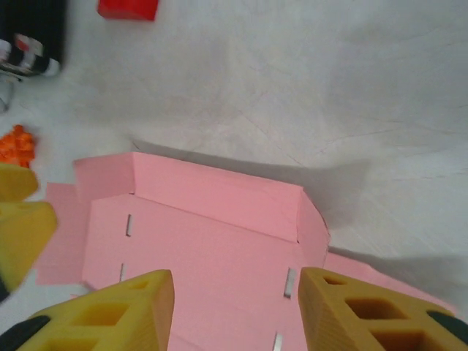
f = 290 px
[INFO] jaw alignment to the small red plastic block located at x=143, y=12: 7.6 centimetres to the left, 9.0 centimetres up
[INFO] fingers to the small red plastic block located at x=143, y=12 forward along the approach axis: 21.0 centimetres
